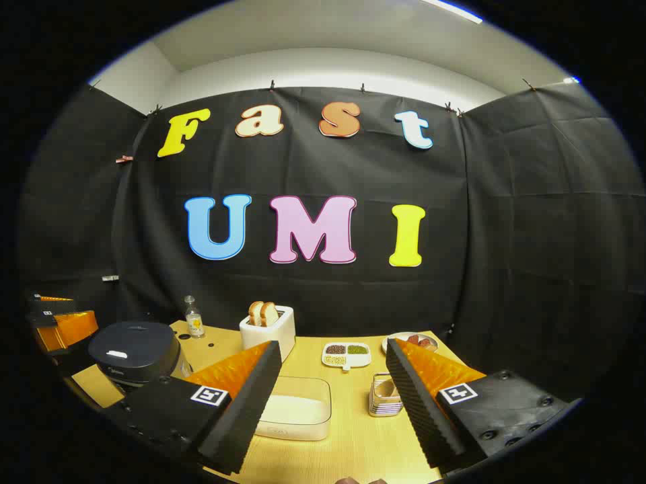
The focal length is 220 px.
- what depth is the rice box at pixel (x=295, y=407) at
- 356 mm
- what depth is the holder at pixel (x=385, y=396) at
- 323 mm
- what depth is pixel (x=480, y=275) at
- 873 mm
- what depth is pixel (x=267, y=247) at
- 881 mm
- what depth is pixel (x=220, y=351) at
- 611 mm
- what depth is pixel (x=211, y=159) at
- 866 mm
